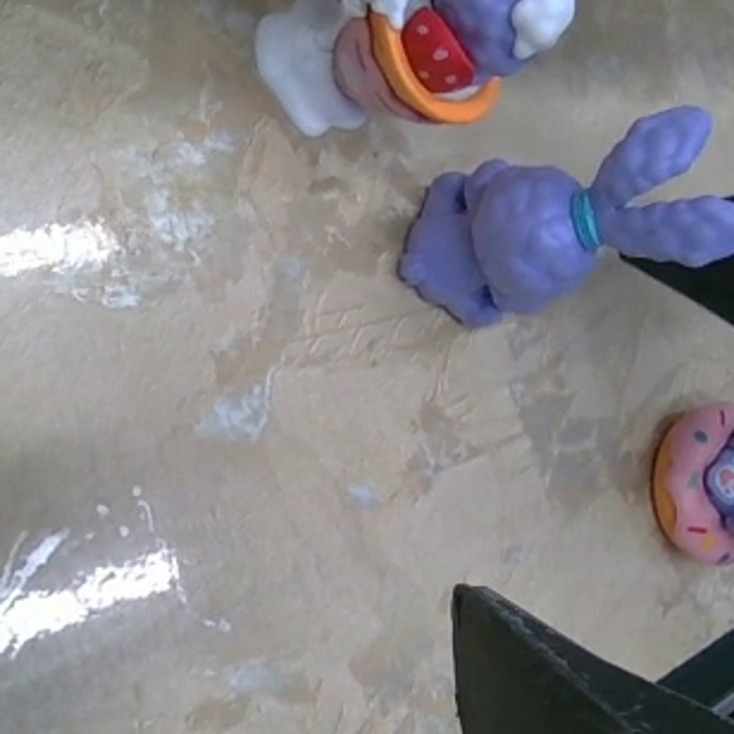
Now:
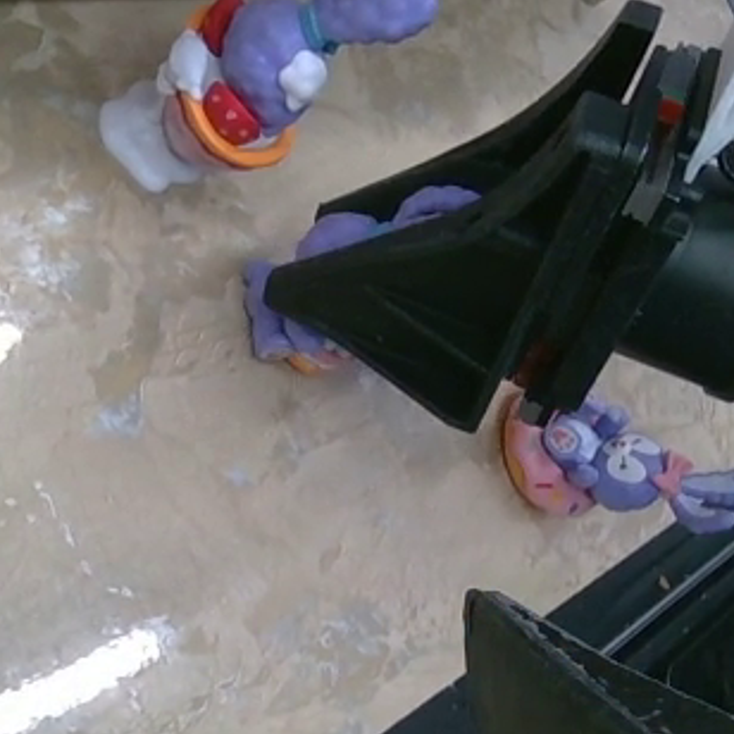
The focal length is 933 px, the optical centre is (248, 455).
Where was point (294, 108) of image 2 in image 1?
[522, 54]
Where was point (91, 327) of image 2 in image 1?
[219, 299]
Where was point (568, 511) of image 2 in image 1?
[717, 559]
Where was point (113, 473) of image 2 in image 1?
[224, 481]
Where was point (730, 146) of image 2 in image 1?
moved
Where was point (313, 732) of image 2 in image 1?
out of view
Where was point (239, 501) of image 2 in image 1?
[362, 524]
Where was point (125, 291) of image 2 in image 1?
[262, 257]
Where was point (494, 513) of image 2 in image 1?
[633, 553]
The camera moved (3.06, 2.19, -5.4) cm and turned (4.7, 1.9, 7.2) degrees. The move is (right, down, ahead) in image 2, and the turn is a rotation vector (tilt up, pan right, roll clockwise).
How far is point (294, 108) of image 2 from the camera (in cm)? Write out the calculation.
Match in image 1: (522, 54)
Lens distortion: small
Without the rotation = (522, 54) rotated by (-4.7, -1.9, -7.2) degrees = (435, 117)
Parallax in x = 435 - 294 = 141 px
Pixels from centre = 435 - 248 = 187 px
Depth = (focal length * move right - pixels from centre * move ahead) / parallax = (933 * 3.06 - 187 * (-5.4)) / 141 = (2854.98 - (-1009.8)) / 141 = 3864.78 / 141 = 27.4 cm
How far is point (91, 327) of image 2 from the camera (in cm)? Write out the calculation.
Match in image 1: (219, 299)
Lens distortion: small
Without the rotation = (219, 299) rotated by (-4.7, -1.9, -7.2) degrees = (174, 383)
Parallax in x = 174 - 91 = 83 px
Pixels from centre = 174 - 248 = -74 px
Depth = (focal length * move right - pixels from centre * move ahead) / parallax = (933 * 3.06 - (-74) * (-5.4)) / 83 = (2854.98 - 399.6) / 83 = 2455.38 / 83 = 29.6 cm
